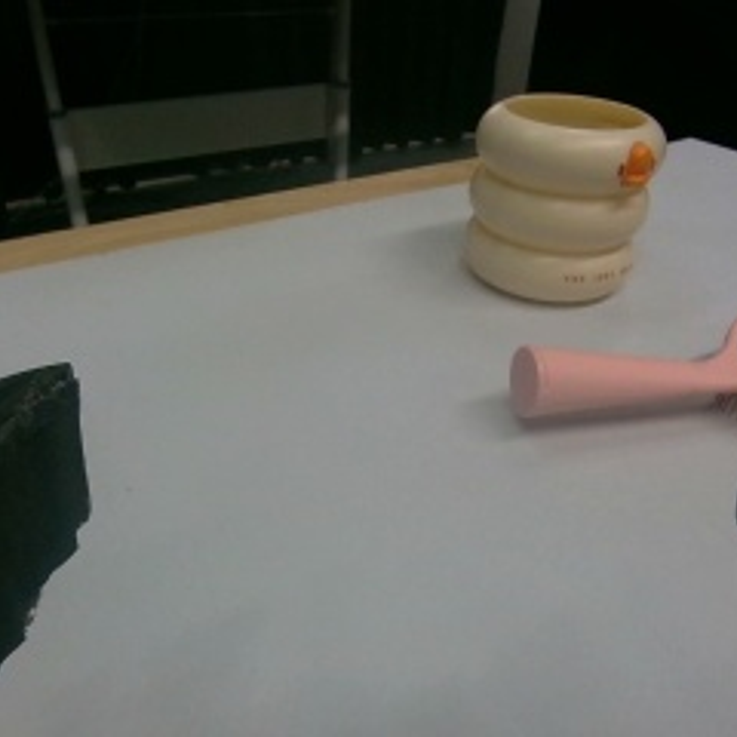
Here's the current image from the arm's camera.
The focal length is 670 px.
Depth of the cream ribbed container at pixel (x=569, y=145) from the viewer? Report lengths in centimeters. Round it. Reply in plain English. The cream ribbed container at pixel (x=569, y=145) sits 34 centimeters from the camera.
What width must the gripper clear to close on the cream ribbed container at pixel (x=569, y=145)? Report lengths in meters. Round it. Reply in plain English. The real width of the cream ribbed container at pixel (x=569, y=145) is roughly 0.10 meters.
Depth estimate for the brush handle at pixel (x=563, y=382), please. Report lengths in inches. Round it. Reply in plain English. From the viewpoint of this photo, the brush handle at pixel (x=563, y=382) is 11 inches away.
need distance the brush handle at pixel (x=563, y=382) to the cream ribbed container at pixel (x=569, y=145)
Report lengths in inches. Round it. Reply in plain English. The distance from the brush handle at pixel (x=563, y=382) to the cream ribbed container at pixel (x=569, y=145) is 5 inches.
